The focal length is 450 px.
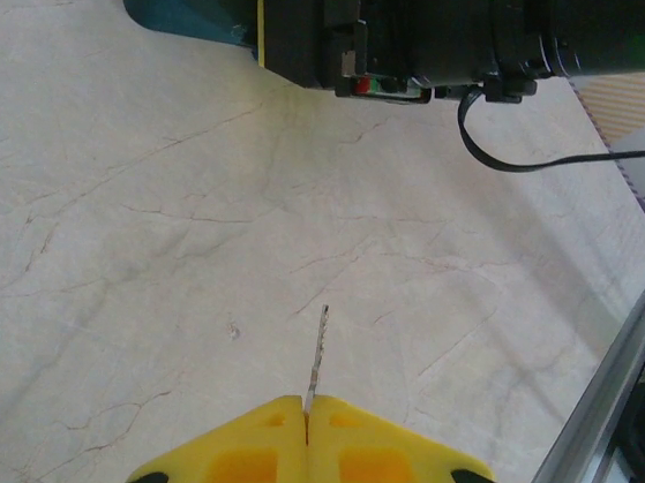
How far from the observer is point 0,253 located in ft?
0.500

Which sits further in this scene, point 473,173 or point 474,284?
point 473,173

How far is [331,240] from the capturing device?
0.814 ft

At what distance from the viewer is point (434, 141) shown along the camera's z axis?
1.145 feet

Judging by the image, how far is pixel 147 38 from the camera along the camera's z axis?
0.224 metres

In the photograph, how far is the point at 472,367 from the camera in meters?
0.278

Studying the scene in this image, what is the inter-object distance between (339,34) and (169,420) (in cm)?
16.5

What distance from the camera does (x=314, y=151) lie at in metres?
0.266

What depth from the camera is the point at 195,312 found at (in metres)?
0.187

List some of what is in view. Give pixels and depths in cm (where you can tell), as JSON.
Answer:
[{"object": "tin", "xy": [178, 8], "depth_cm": 22.4}, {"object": "key", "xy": [317, 355]}, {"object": "black cable", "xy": [544, 165]}]

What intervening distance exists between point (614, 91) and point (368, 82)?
0.603 m

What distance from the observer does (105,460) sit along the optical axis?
0.148 meters

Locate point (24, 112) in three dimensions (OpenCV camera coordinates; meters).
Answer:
(-0.119, -0.052, 0.175)

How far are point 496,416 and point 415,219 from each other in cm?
13.1

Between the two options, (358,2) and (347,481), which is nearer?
(347,481)

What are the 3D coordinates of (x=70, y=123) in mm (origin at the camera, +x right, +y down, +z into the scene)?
(-105, -49, 185)

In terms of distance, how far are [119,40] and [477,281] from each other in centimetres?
25.9

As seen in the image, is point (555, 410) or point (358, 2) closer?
point (358, 2)
